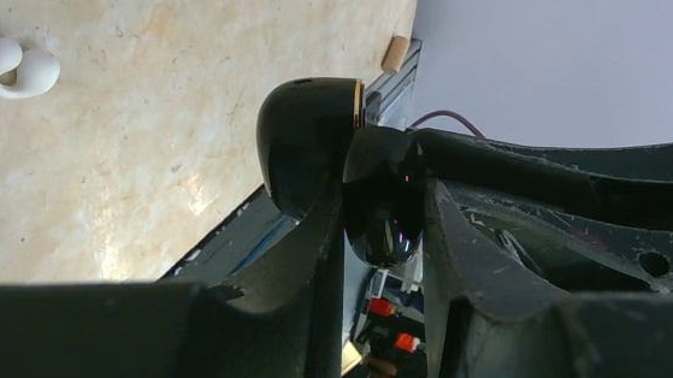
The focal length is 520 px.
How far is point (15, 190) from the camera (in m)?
0.22
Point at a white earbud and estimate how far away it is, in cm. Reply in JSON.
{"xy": [1, 58], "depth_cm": 18.9}
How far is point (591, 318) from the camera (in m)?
0.04
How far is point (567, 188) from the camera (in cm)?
17.6
